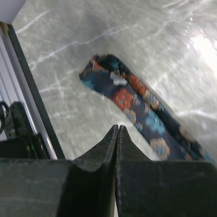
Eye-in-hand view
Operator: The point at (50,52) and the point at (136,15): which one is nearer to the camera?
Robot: The point at (136,15).
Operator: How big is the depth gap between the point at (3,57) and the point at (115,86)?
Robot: 7.4 in.
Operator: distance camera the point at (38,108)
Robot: 13.8 in.
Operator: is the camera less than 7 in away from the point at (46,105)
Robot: No.
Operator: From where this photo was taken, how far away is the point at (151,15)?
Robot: 8.6 in.
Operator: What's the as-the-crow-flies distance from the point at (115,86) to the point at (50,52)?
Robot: 6.7 in.
